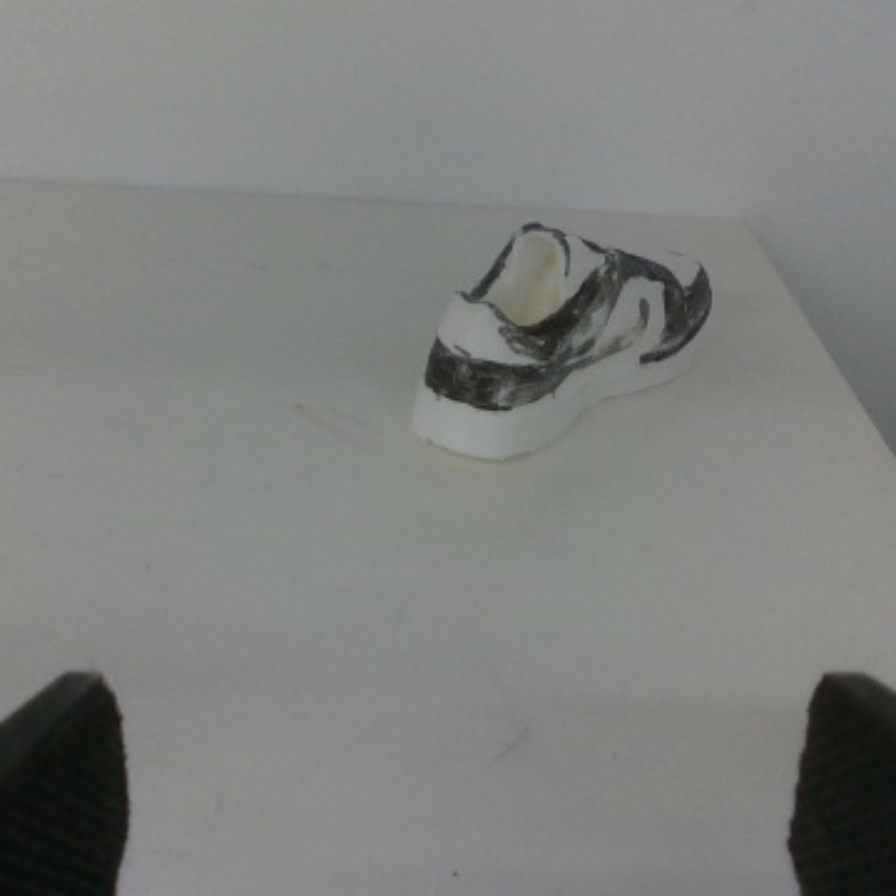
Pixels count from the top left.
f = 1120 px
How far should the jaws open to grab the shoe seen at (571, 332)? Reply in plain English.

8.0 cm wide.

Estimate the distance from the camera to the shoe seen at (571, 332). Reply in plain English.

It's 42.5 cm away.

